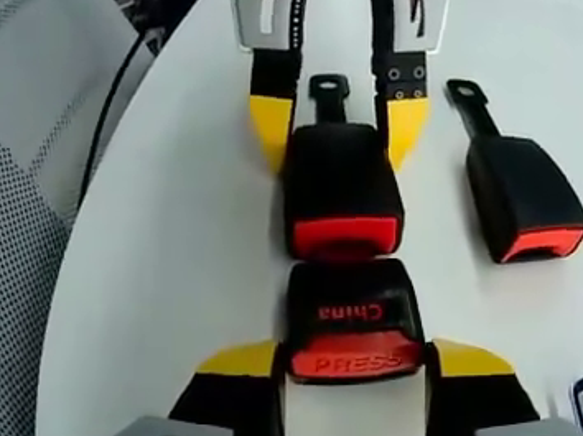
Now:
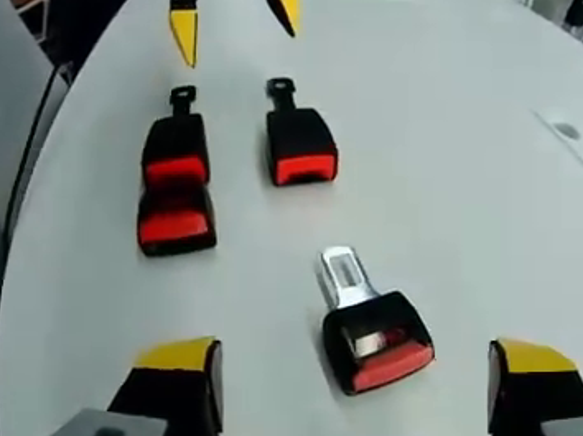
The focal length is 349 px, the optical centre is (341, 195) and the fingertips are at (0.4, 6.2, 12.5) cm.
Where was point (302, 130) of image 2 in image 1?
[535, 183]
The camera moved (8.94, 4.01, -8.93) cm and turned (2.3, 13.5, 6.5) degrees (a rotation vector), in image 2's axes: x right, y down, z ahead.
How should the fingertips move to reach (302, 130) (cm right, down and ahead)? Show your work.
In image 1: (535, 183)
Lens distortion: too large to triangulate
Depth ≈ 26.4 cm
Right of the camera = (x − centre x) × depth / focal length = (302 − 341) × 26.4 / 349 = -3.0 cm
Down from the camera = (y − centre y) × depth / focal length = (130 − 195) × 26.4 / 349 = -4.9 cm
From the fingertips = (right, down, depth) − fingertips = (-3.0, -4.9, 26.4) − (0.4, 6.2, 12.5) = (-3.4, -11.1, 13.9) cm
If I closed now, would that point be between the fingertips? no
